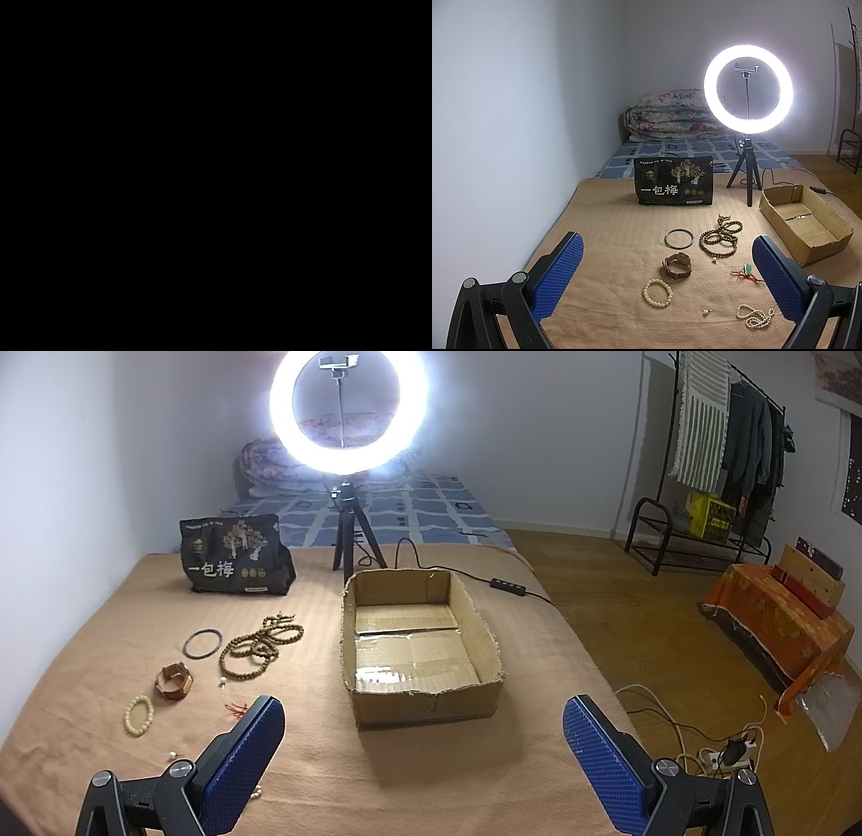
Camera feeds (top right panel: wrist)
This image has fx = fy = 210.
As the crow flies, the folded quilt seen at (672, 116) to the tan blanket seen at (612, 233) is 98.4 cm.
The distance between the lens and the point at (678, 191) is 61.0 cm.
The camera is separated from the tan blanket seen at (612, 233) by 52.8 cm.
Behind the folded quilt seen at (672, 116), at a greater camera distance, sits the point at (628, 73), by 27.3 cm.
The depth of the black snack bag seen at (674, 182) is 60.9 cm.
